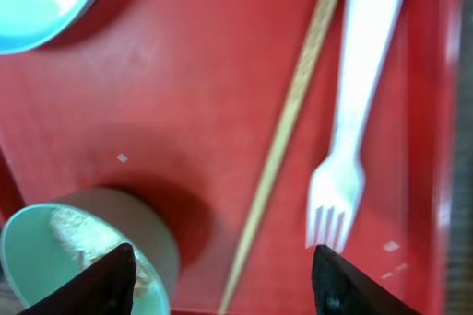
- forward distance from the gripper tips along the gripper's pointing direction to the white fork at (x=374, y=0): 2.9 inches
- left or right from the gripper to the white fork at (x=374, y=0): right
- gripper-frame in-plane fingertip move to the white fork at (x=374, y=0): right: 2.6 inches and up: 3.0 inches
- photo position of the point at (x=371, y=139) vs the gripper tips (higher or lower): higher
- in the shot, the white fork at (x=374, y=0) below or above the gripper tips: above
